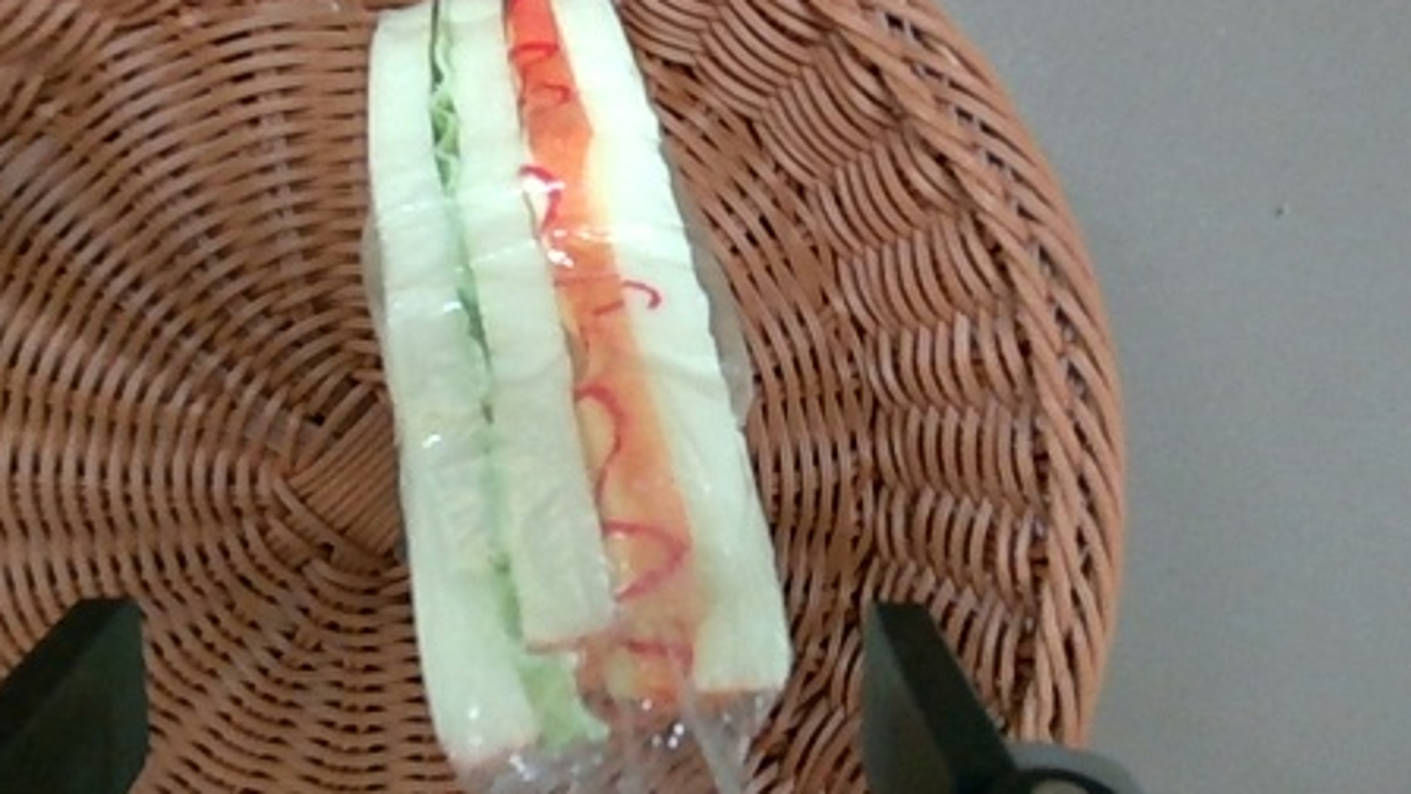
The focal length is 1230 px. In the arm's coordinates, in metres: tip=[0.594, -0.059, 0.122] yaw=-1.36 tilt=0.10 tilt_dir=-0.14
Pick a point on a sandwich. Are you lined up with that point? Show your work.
Sandwich: at (549, 341)
Where the gripper would land: (513, 622)
Error right in the picture ≈ 0.005 m
Error up in the picture ≈ 0.035 m
Picture right, in the arm's axes = (cos(yaw), sin(yaw)) = (cos(-1.36), sin(-1.36)) = (0.209, -0.978)
Picture up, in the arm's axes = (-sin(yaw), cos(yaw)) = (0.978, 0.209)
Move = error right · picture right + error up · picture up = 0.005 · (0.209, -0.978) + 0.035 · (0.978, 0.209) = (0.035, 0.002) m
New position = tip + move = (0.594, -0.059) + (0.035, 0.002) = (0.629, -0.057) m
Distance to move = √(0.035² + 0.002²) = 0.035 m
Lined up (within 0.02 m)? 0.035 ≥ 0.02, so no
